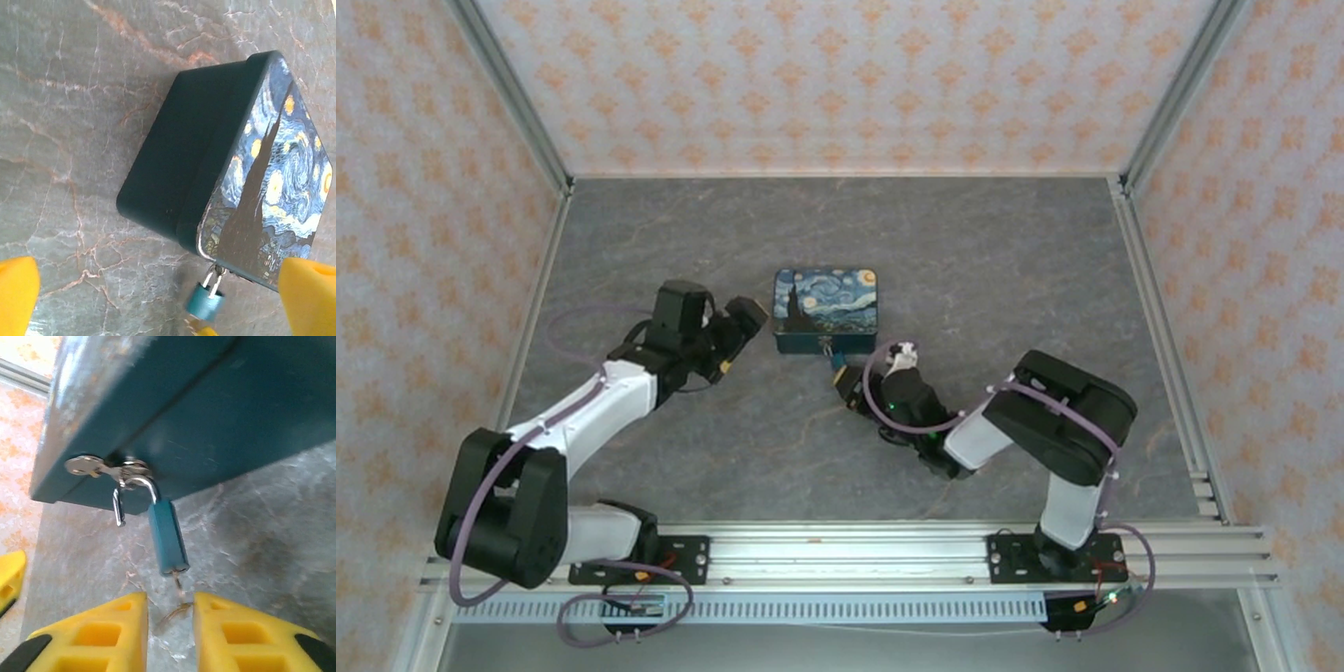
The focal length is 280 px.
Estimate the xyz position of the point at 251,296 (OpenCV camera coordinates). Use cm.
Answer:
(10.8, 16.6, 35.9)

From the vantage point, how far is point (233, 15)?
254mm

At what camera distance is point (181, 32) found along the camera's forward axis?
210 millimetres

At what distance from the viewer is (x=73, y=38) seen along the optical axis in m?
0.15

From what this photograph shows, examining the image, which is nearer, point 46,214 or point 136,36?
point 46,214

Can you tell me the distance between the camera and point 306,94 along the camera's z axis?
0.40m

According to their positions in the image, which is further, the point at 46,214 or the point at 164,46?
the point at 164,46

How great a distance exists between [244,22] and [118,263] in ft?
0.81

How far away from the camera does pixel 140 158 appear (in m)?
0.19

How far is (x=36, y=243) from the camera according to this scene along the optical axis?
15.2 cm

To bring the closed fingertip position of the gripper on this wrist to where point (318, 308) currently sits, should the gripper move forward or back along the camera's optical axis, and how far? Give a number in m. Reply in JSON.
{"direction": "back", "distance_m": 0.018}

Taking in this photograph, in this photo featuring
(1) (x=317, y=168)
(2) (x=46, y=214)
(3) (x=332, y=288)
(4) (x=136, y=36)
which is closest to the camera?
(3) (x=332, y=288)

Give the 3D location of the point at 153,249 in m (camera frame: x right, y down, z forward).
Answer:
(-0.012, 0.065, 0.219)

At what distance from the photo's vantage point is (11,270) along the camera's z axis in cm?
7.7

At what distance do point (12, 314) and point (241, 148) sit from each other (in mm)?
123

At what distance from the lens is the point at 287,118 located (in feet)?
0.60

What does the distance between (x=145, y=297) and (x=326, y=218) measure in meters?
0.46

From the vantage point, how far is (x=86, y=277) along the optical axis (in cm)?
17.8

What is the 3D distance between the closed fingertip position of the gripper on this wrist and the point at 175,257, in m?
0.15

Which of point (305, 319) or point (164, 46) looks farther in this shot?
point (164, 46)

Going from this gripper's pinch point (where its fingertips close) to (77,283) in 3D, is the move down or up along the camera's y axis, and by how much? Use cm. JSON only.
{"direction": "down", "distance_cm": 4.0}

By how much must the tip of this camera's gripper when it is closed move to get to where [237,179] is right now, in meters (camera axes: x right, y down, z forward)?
(0.041, -0.029, 0.058)

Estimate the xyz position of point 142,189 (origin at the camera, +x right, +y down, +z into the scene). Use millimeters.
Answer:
(-16, 14, 174)

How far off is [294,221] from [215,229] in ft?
0.35

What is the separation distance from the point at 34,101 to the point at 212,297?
0.711 feet

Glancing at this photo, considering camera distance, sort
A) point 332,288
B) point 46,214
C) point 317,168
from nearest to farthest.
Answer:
point 332,288 < point 46,214 < point 317,168

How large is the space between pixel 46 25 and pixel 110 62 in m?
0.04
